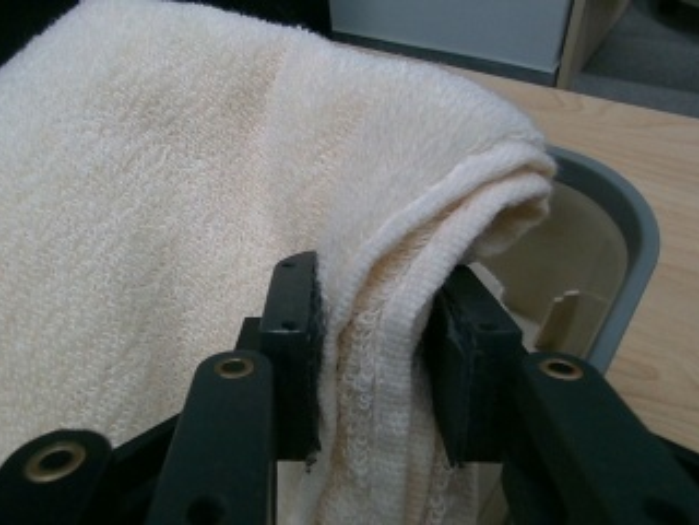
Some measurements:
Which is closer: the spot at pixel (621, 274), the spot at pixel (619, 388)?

It looks like the spot at pixel (621, 274) is nearer.

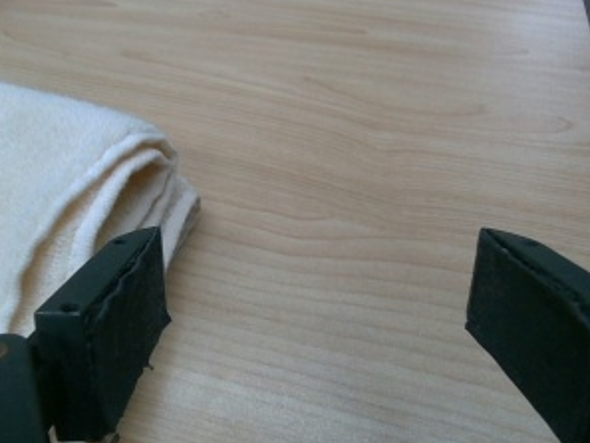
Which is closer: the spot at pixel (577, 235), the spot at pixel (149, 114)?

It looks like the spot at pixel (577, 235) is nearer.

